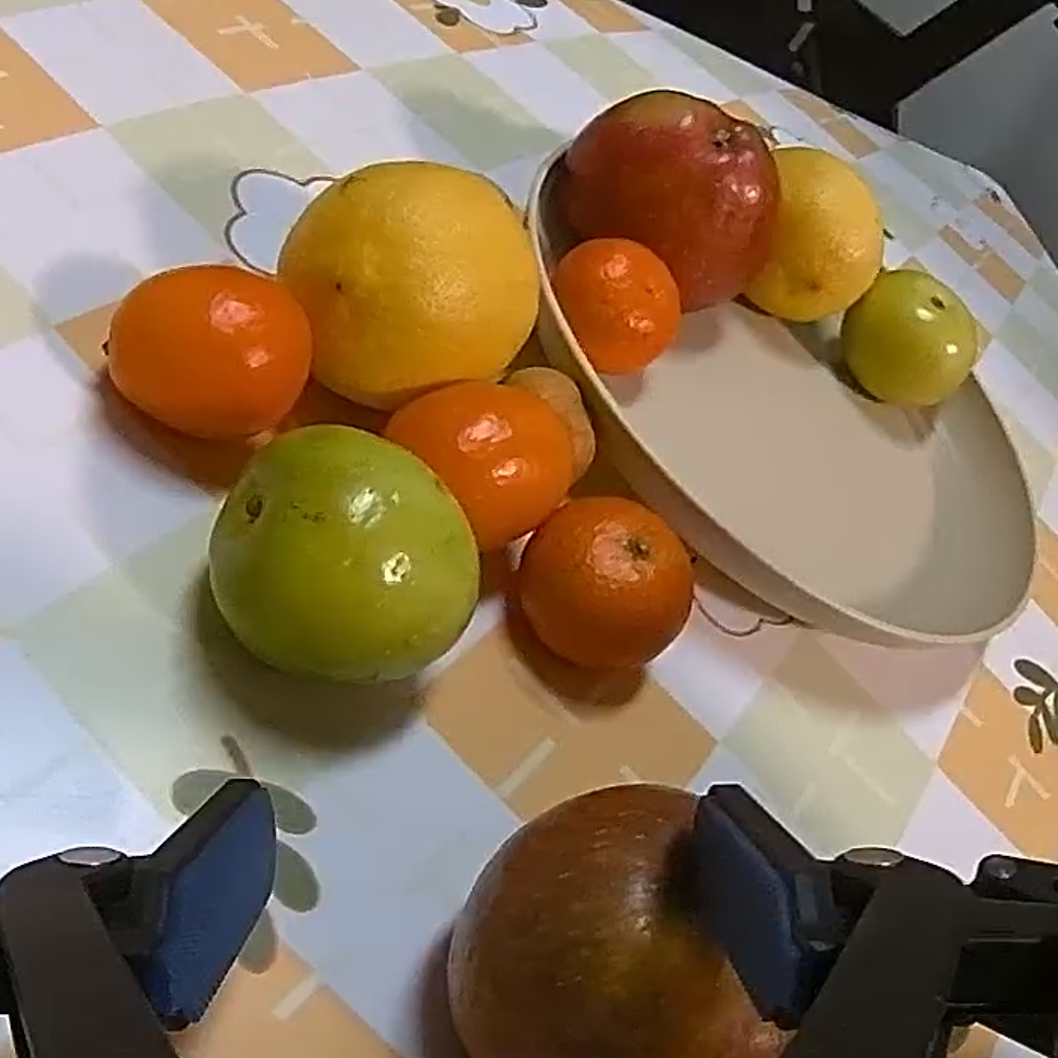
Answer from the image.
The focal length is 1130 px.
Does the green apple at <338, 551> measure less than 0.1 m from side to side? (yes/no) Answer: yes
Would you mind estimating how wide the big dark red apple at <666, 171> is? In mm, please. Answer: 64 mm
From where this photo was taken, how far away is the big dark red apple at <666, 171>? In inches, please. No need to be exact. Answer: 12 in
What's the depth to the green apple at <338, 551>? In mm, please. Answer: 183 mm
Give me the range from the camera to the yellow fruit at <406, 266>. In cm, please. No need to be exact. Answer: 22 cm
